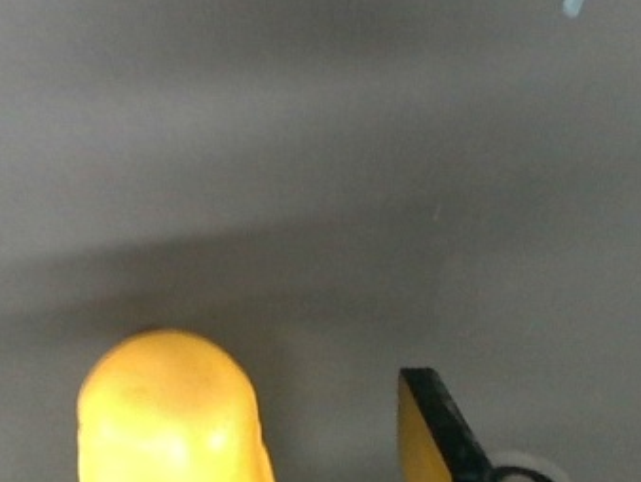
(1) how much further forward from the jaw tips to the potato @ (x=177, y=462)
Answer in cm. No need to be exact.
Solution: 3
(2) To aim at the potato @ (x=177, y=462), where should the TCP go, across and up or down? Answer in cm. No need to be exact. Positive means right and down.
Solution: [0, 3]
